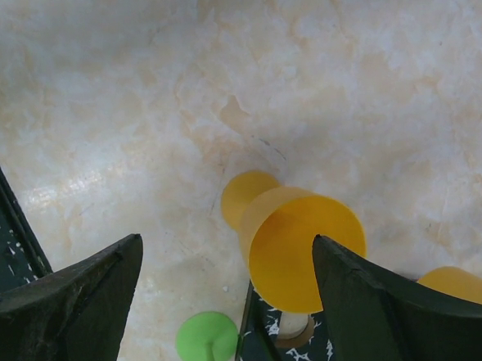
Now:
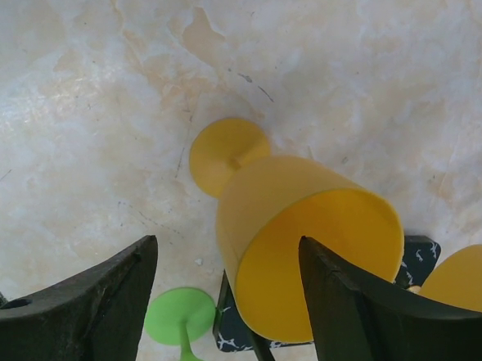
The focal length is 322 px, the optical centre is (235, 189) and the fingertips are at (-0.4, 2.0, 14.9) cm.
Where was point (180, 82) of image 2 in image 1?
[217, 144]
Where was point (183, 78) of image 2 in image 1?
[219, 142]
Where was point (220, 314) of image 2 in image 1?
[242, 339]
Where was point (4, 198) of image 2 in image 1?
[85, 224]
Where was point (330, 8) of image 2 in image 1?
[326, 94]
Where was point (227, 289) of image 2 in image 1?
[248, 314]
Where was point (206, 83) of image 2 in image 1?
[235, 145]
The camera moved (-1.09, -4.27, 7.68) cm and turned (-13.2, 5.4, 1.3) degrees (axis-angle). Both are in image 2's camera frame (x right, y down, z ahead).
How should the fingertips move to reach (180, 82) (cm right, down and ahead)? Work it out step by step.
Same point in image 1: (217, 144)
Lens distortion: small, but the parallax is too slight for a reliable depth
Estimated depth: about 25.3 cm
Right of the camera = (x - centre x) * depth / focal length = (180 - 235) * 25.3 / 322 = -4.3 cm
Down from the camera = (y - centre y) * depth / focal length = (82 - 189) * 25.3 / 322 = -8.4 cm
From the fingertips = (right, down, depth) - fingertips = (-4.3, -8.4, 25.3) - (-0.4, 2.0, 14.9) = (-3.9, -10.4, 10.4) cm
Between the fingers? no
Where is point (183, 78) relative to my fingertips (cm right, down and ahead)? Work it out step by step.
Same point in image 1: (219, 142)
Lens distortion: small
Without the rotation = (219, 142) rotated by (13.2, -5.4, -1.3) degrees = (184, 62)
Disparity in y = 62 - 78 = -16 px
Pixels from centre = 62 - 189 = -127 px
Depth = (focal length * move down - pixels from centre * move ahead) / disparity = (322 * (-4.27) - (-127) * 7.68) / (-16) = (-1374.94 - (-975.36)) / (-16) = -399.58 / (-16) = 25.0 cm
Right of the camera = (x - centre x) * depth / focal length = (183 - 235) * 25.0 / 322 = -4.0 cm
Down from the camera = (y - centre y) * depth / focal length = (78 - 189) * 25.0 / 322 = -8.6 cm
From the fingertips = (right, down, depth) - fingertips = (-4.0, -8.6, 25.0) - (-0.4, 2.0, 14.9) = (-3.6, -10.6, 10.1) cm
Between the fingers? no
